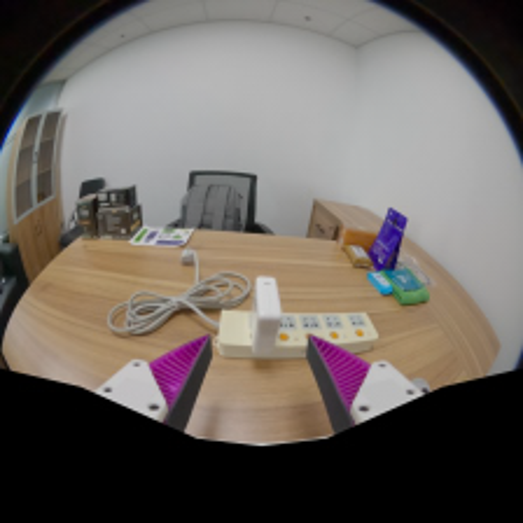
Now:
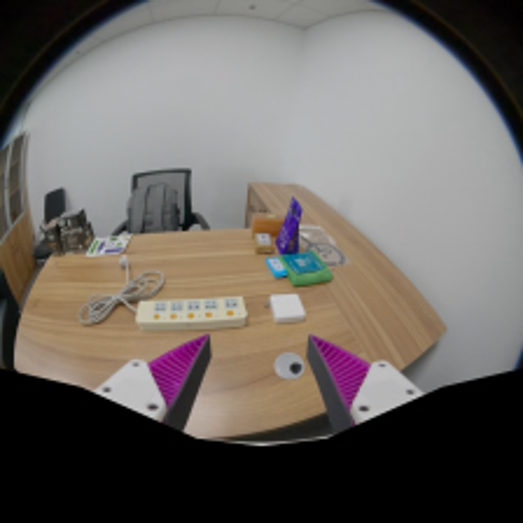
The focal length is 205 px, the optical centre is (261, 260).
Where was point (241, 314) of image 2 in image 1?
[372, 334]
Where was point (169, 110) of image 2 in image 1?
[229, 113]
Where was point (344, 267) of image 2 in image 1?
[432, 288]
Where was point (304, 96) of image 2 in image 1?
[365, 116]
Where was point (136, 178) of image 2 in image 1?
[193, 176]
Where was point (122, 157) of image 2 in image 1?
[175, 155]
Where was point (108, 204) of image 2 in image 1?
[154, 204]
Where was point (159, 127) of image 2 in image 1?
[219, 129]
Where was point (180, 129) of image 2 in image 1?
[241, 135]
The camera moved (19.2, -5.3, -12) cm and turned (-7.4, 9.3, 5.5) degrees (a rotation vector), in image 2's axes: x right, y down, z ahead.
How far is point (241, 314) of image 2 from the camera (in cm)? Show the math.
Match in image 1: (372, 334)
Lens distortion: too large to triangulate
Depth ~ 45.7 cm
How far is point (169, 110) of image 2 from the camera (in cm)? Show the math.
Match in image 1: (229, 113)
Lens distortion: too large to triangulate
Depth ~ 118.1 cm
